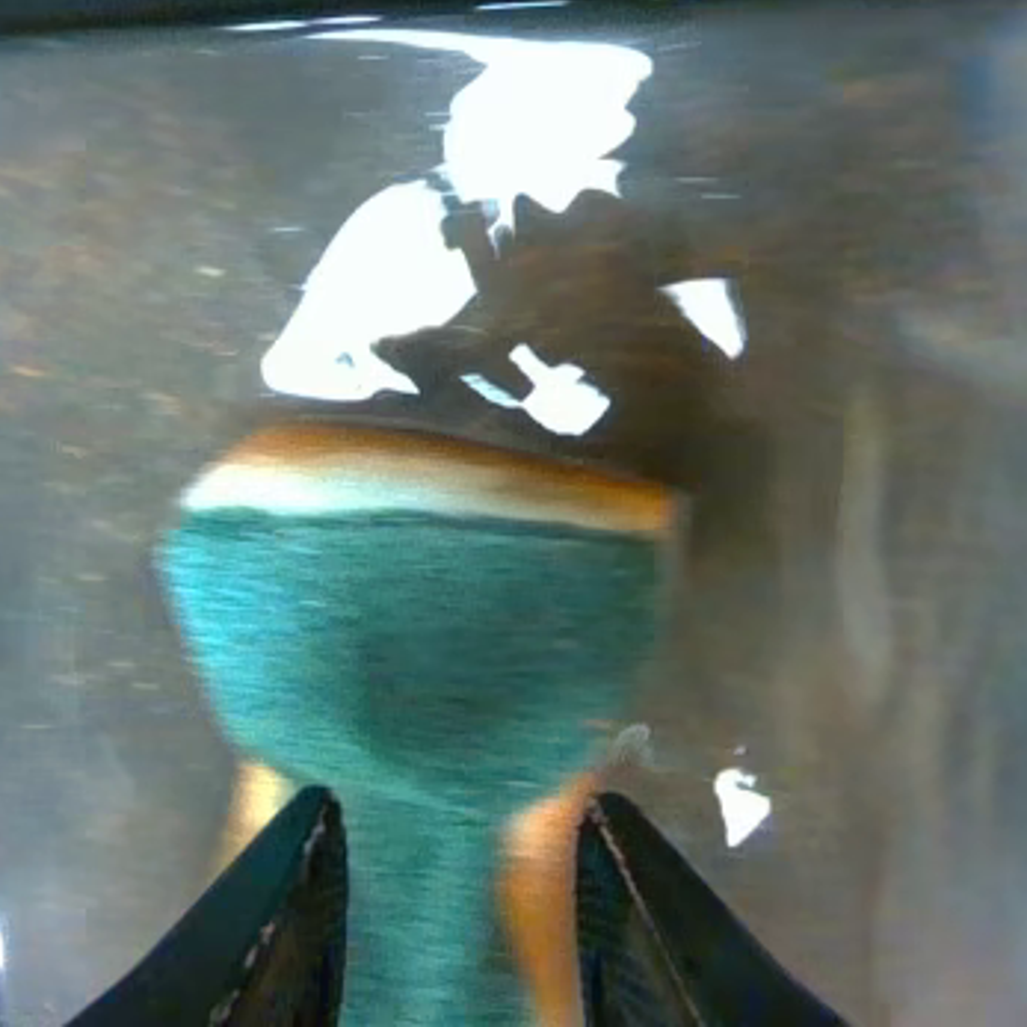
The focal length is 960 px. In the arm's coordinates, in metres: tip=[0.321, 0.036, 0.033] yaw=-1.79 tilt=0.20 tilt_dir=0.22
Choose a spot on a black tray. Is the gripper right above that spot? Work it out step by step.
Black tray: pixel (939, 406)
Going straight down, the gripper lands at: (482, 668)
Gap right in the picture ≈ 0.057 m
Gap up in the picture ≈ 0.038 m
Picture right, in the arm's axes = (cos(yaw), sin(yaw)) = (cos(-1.79), sin(-1.79)) = (-0.217, -0.976)
Picture up, in the arm's axes = (-sin(yaw), cos(yaw)) = (0.976, -0.217)
Move = gap right × picture right + gap up × picture up = 0.057 × (-0.217, -0.976) + 0.038 × (0.976, -0.217) = (0.025, -0.064) m
Target = tip + move = (0.321, 0.036) + (0.025, -0.064) = (0.346, -0.028) m
Length of the move = √(0.025² + (-0.064)²) = 0.069 m
Lined up (within 0.02 m)? 0.069 ≥ 0.02, so no
